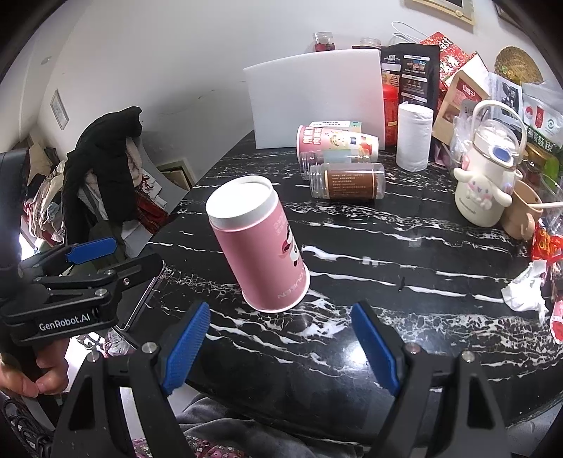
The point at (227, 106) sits 28.3 in from the camera.
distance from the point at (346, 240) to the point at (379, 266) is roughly 2.5 in
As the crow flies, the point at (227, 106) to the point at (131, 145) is 19.0 in.
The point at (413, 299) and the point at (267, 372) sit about 7.3 in from each other.
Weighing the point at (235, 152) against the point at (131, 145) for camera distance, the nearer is the point at (235, 152).
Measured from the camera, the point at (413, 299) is 8.4 in away.
